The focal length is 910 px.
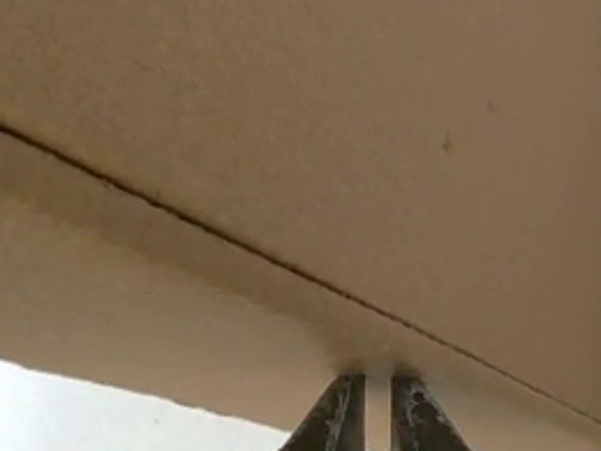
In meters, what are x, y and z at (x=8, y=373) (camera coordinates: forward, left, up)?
(0.379, 0.120, -0.061)

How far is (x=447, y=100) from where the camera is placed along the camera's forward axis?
6.37 inches

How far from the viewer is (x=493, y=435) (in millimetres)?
191

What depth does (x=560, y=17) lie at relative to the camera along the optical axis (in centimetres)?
21.5

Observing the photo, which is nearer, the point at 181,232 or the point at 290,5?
the point at 181,232

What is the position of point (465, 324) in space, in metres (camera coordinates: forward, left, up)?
(0.154, -0.029, -0.017)

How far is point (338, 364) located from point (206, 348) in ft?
0.073

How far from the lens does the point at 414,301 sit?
5.56 inches

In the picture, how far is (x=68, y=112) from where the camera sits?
0.311 feet

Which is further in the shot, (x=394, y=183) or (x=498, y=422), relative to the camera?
(x=498, y=422)

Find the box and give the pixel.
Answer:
(257, 15)

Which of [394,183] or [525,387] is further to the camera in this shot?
[525,387]

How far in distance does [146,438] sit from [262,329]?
20.0 centimetres

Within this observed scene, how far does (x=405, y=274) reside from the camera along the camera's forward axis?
141 millimetres

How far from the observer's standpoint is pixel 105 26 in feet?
0.331

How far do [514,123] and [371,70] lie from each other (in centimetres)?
5.3

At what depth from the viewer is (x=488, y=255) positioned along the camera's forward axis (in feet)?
0.544
